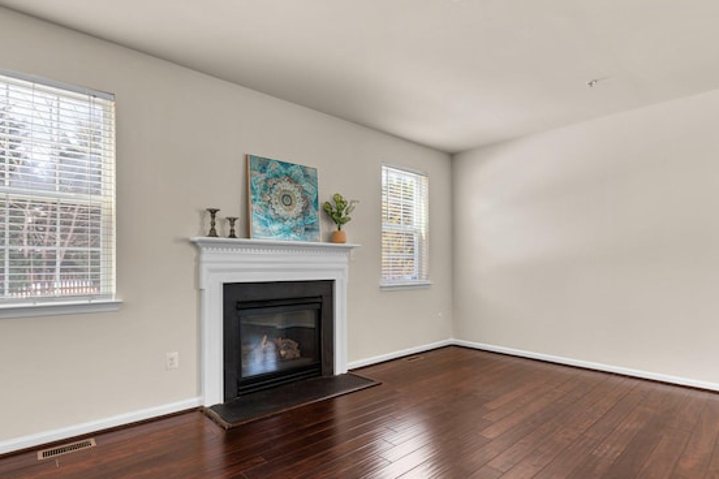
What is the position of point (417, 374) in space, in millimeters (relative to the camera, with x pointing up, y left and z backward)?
(-1362, -580, -3857)

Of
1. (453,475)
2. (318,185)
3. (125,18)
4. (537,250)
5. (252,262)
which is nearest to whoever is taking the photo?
(453,475)

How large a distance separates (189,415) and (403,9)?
122 inches

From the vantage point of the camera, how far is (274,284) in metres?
3.39

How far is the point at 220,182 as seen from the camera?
3135 mm

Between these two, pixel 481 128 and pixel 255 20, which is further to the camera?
pixel 481 128

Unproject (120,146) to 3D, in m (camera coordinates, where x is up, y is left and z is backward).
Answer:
(0.65, 1.67, -2.65)

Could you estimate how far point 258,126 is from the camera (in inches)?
134

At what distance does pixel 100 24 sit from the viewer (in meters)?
2.43

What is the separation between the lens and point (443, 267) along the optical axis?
5.23m

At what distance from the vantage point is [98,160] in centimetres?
258

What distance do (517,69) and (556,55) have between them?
0.28m

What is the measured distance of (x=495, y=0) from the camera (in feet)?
7.48

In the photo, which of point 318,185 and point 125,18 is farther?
point 318,185

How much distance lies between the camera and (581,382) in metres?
3.65

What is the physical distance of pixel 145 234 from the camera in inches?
107

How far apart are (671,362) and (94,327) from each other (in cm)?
481

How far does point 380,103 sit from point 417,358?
9.30 ft

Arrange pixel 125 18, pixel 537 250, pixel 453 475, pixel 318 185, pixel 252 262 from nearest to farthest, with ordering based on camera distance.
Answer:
pixel 453 475 < pixel 125 18 < pixel 252 262 < pixel 318 185 < pixel 537 250

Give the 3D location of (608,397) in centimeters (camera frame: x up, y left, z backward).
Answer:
(-132, -207, -324)

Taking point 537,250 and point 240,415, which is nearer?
point 240,415

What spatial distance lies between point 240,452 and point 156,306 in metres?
1.22

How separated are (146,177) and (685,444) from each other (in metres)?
3.96
